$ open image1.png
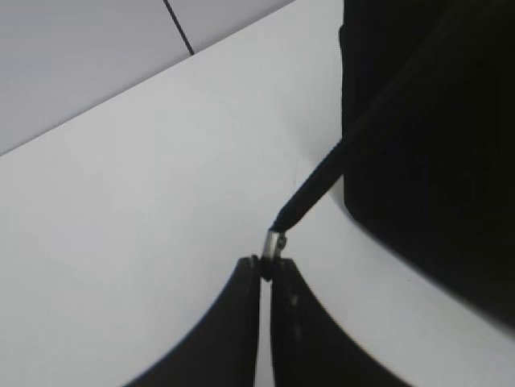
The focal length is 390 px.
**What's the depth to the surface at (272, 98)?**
about 15.6 inches

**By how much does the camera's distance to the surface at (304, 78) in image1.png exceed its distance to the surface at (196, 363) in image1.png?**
about 13.0 inches

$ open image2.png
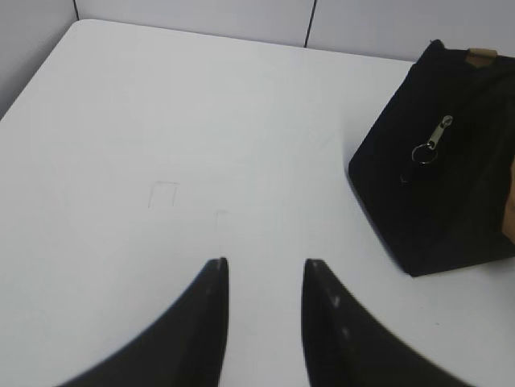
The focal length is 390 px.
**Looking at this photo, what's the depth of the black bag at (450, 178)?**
about 13.7 inches

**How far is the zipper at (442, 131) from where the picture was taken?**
about 13.9 inches

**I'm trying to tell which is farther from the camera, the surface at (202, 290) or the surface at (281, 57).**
the surface at (281, 57)

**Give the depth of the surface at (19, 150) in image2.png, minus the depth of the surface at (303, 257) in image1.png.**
7.4 inches

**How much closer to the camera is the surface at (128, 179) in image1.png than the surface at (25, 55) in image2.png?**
7.7 inches

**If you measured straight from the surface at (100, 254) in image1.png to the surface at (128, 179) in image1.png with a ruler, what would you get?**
about 3.1 inches

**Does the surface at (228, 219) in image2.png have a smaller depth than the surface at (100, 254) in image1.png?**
no

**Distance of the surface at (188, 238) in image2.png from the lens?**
about 16.4 inches

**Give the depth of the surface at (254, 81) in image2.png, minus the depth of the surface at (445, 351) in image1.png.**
15.5 inches

